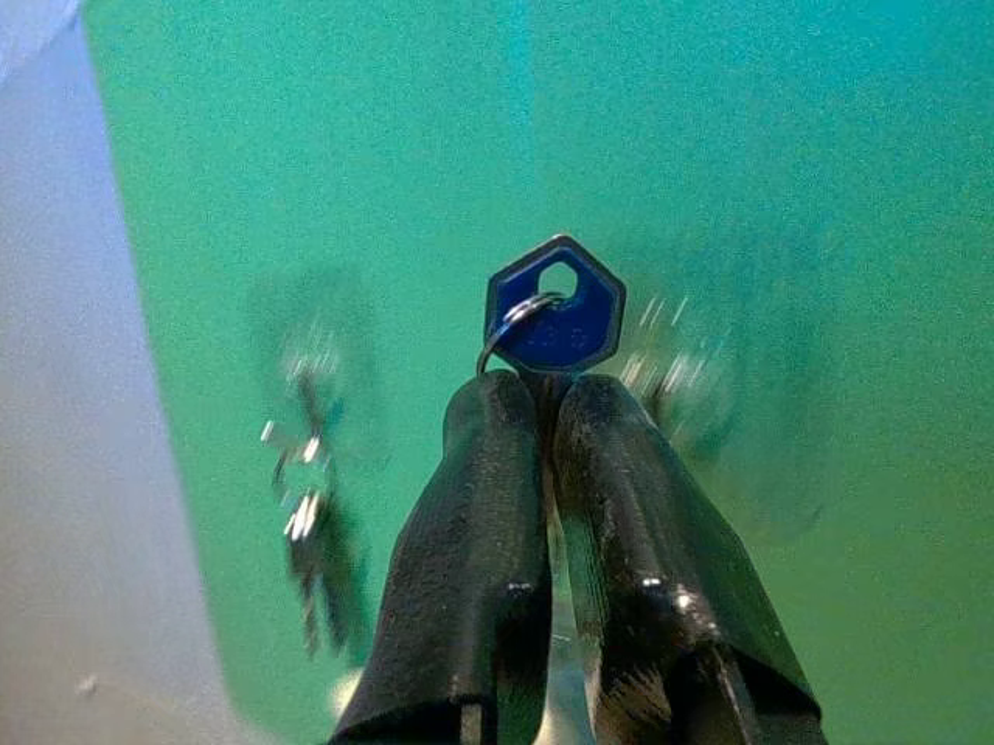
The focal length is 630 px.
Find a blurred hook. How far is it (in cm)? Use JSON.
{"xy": [684, 376], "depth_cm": 11.7}
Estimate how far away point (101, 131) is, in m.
0.209
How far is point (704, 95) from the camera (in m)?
0.107
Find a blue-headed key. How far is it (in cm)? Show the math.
Position in the image: (556, 315)
Endpoints: (486, 298), (624, 313)
Apparent size = √((624 - 486)² + (313 - 298)²) = 139 px
Physical size ≈ 2.2 cm
Distance from the camera = focal length · physical size / apparent size = 630 · 2.2 / 139 = 10.0 cm
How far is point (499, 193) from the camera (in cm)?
12.5
